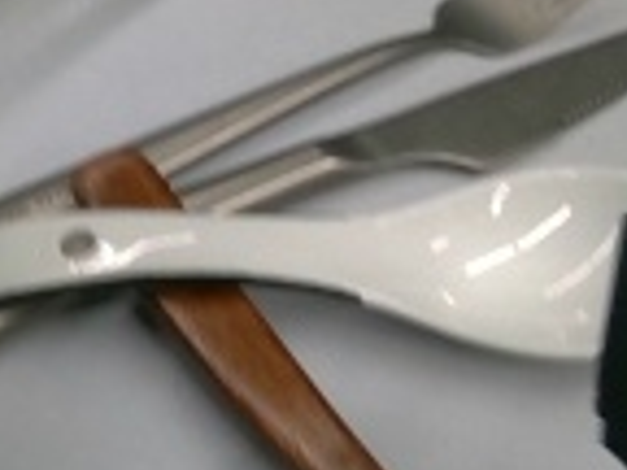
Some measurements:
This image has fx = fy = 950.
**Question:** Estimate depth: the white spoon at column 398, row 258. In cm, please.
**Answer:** Approximately 17.5 centimetres.

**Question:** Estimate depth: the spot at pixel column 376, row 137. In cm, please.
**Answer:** Approximately 20.6 centimetres.

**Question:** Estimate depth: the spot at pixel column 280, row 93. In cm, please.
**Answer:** Approximately 21.0 centimetres.

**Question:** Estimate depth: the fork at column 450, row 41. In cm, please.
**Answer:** Approximately 23.4 centimetres.

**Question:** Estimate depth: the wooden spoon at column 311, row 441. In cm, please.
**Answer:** Approximately 15.0 centimetres.

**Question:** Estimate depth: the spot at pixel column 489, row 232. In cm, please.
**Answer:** Approximately 18.5 centimetres.

